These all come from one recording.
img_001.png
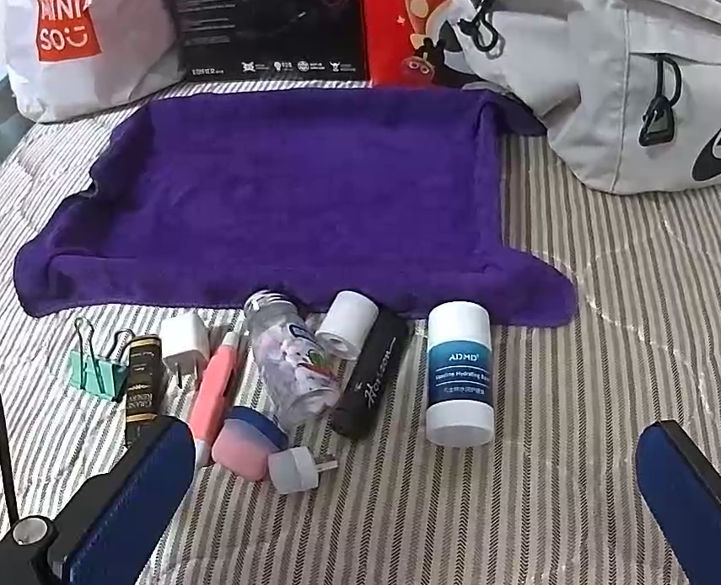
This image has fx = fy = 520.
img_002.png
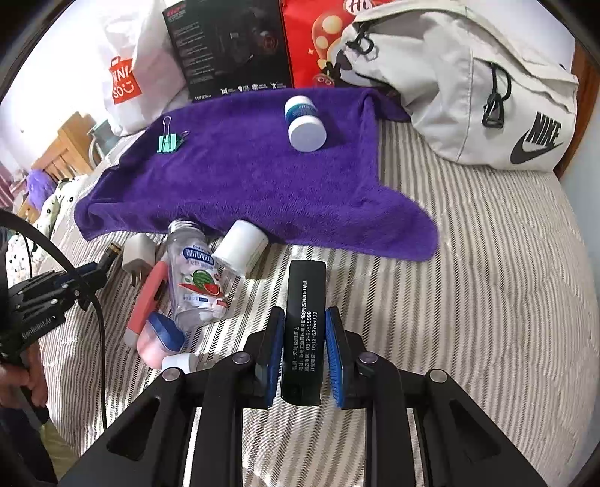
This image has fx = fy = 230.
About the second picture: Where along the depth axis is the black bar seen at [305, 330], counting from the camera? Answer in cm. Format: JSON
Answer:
{"result_cm": 10.5}
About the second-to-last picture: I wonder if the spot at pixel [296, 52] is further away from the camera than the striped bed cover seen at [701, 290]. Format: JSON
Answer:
{"result": true}
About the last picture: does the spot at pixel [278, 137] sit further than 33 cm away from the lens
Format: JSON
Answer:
{"result": false}
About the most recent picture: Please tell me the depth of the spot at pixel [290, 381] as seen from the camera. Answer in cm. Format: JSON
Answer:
{"result_cm": 9.7}
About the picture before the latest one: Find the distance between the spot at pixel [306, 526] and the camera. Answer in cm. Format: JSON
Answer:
{"result_cm": 25.2}
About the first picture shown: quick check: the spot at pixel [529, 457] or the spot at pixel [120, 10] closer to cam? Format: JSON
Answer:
{"result": "spot at pixel [529, 457]"}
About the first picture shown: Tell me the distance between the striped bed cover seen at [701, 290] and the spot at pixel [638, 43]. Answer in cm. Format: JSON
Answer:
{"result_cm": 17.8}
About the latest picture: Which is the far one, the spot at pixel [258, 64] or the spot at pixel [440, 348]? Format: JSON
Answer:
{"result": "spot at pixel [258, 64]"}
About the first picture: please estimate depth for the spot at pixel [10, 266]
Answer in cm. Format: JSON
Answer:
{"result_cm": 40.3}
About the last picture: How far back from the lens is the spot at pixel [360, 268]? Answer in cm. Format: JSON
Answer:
{"result_cm": 15.6}
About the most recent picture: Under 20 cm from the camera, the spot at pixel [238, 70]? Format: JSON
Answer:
{"result": false}
